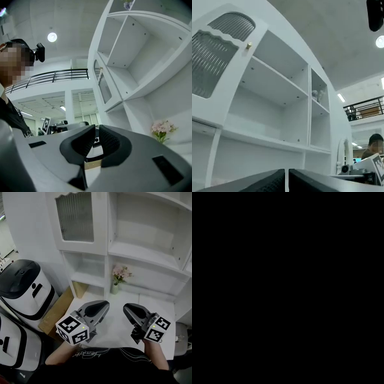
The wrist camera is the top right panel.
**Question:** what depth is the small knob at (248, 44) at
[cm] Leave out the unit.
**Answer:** 39.8

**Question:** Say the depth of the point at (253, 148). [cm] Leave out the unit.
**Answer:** 48.3

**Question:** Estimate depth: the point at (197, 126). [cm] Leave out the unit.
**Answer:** 20.0

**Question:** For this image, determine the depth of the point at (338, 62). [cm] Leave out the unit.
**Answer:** 484.3

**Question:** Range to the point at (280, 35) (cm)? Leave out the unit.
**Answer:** 124.2

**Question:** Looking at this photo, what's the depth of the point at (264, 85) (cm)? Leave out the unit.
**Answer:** 57.8

